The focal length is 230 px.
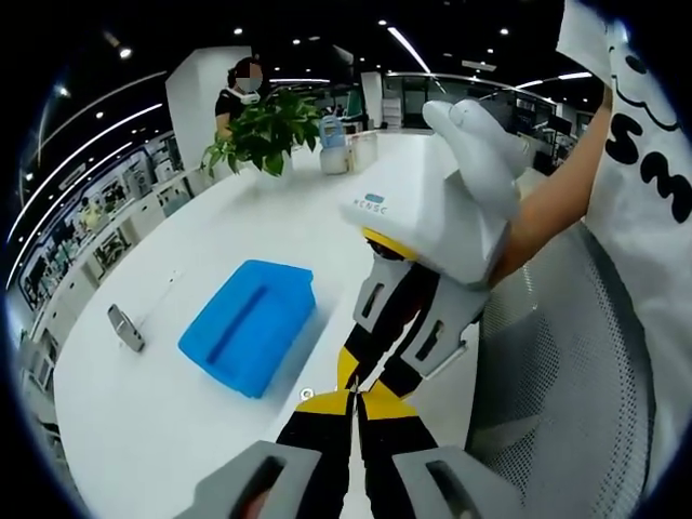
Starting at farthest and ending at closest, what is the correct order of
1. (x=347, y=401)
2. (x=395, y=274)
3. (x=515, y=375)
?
(x=515, y=375)
(x=395, y=274)
(x=347, y=401)

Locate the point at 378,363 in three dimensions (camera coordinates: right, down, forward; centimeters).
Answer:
(2.2, 9.1, 23.7)

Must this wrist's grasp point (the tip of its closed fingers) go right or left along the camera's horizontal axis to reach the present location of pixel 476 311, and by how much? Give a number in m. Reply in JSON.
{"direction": "right", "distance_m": 0.059}

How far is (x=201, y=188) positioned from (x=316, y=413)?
3554 millimetres

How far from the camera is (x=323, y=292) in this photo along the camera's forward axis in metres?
0.32

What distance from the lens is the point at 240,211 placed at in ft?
1.91

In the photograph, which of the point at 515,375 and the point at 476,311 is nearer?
the point at 476,311

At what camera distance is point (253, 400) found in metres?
0.21

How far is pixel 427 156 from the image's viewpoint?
76 millimetres

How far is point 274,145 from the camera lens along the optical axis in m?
0.53

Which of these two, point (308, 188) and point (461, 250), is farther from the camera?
point (308, 188)

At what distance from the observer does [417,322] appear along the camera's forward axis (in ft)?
0.44

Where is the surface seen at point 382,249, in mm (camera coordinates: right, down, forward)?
(10, -14, 102)

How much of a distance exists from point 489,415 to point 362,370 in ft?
0.52

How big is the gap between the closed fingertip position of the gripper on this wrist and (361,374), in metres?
0.04

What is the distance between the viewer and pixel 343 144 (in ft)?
2.15

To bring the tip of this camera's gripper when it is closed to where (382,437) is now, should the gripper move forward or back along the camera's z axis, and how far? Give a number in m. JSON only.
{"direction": "back", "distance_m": 0.051}

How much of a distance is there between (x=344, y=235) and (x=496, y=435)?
0.40 metres

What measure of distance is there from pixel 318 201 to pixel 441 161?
1.707 feet

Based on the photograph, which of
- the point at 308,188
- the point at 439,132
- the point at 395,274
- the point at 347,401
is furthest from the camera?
the point at 308,188

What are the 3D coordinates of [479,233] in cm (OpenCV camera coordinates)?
(4.8, -1.9, 8.1)

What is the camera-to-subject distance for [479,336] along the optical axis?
24.3 cm

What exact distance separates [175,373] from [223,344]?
9.9 cm

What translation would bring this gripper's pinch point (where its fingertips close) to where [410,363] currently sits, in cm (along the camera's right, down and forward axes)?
(2.8, -0.7, 1.6)

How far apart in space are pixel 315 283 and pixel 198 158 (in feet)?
10.37

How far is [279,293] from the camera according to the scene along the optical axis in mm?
324

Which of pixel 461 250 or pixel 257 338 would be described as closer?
pixel 461 250
